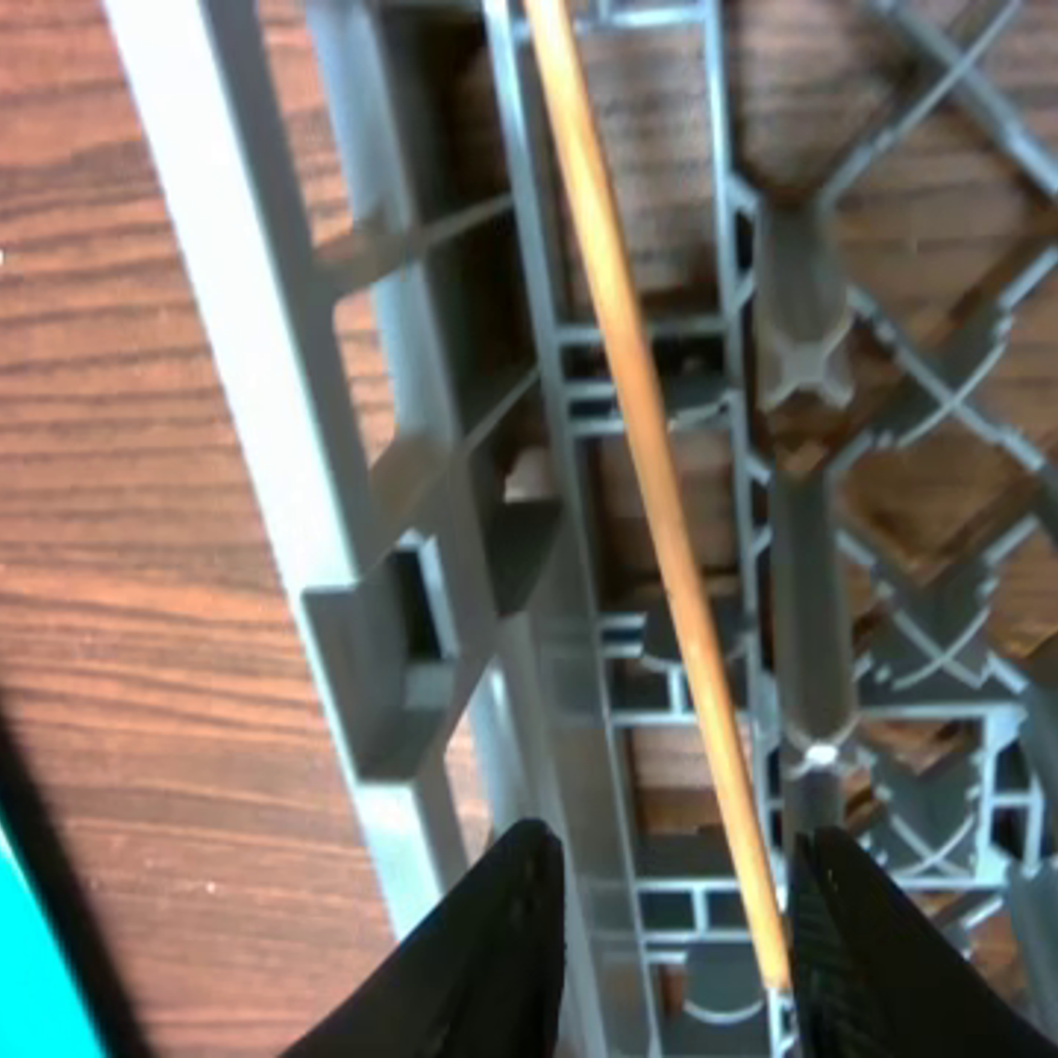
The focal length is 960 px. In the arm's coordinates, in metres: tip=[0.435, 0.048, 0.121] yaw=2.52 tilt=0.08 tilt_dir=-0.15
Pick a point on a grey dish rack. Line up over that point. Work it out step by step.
Grey dish rack: at (371, 636)
Where the gripper would land: (715, 442)
Gap right in the picture ≈ -0.043 m
Gap up in the picture ≈ 0.003 m
Picture right, in the arm's axes = (cos(yaw), sin(yaw)) = (cos(2.52), sin(2.52)) = (-0.813, 0.582)
Picture up, in the arm's axes = (-sin(yaw), cos(yaw)) = (-0.582, -0.813)
Move = gap right · picture right + gap up · picture up = -0.043 · (-0.813, 0.582) + 0.003 · (-0.582, -0.813) = (0.033, -0.027) m
Target = tip + move = (0.435, 0.048) + (0.033, -0.027) = (0.468, 0.021) m
Length of the move = √(0.033² + (-0.027)²) = 0.043 m
Lined up to begin with (within 0.02 m)? 0.043 ≥ 0.02, so no
